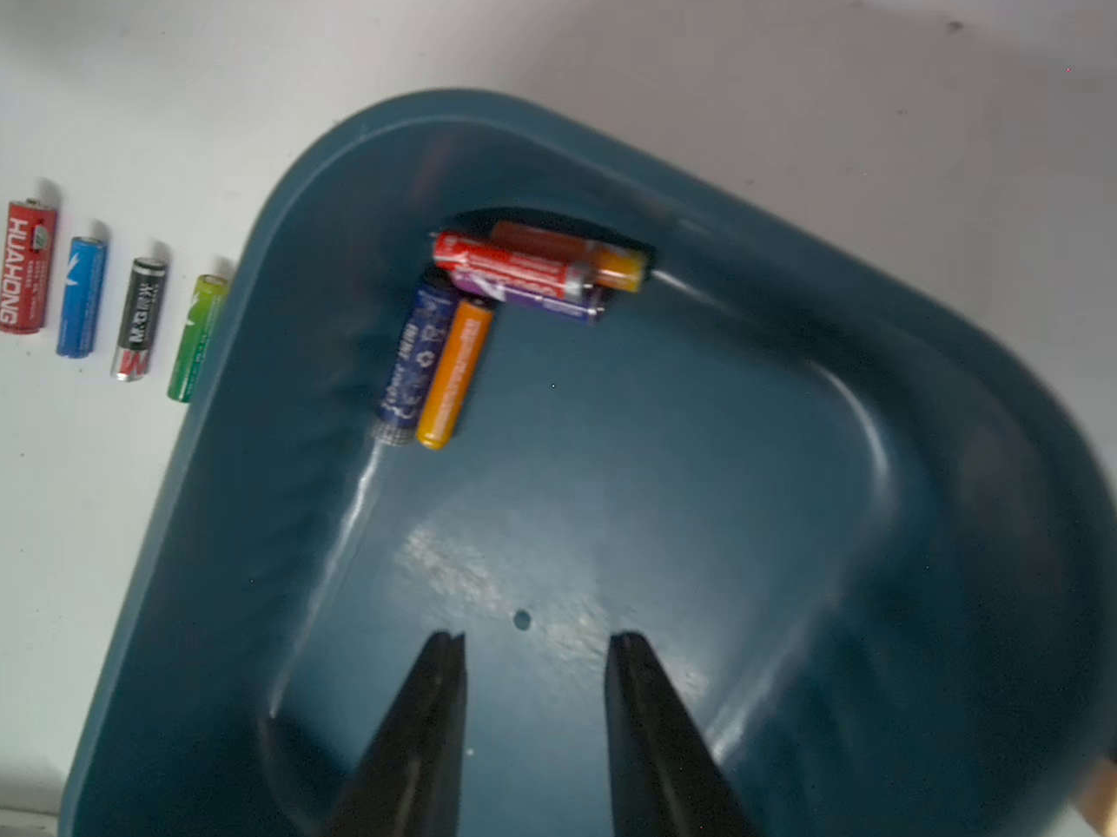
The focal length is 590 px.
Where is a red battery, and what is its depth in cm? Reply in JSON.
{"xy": [29, 233], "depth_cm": 21.5}
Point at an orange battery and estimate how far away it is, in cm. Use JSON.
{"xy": [470, 326], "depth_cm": 16.6}
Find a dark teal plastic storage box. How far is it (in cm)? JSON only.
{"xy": [776, 475], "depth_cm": 15.2}
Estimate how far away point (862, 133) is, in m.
0.14
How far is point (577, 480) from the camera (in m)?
0.17
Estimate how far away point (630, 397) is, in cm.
16.2
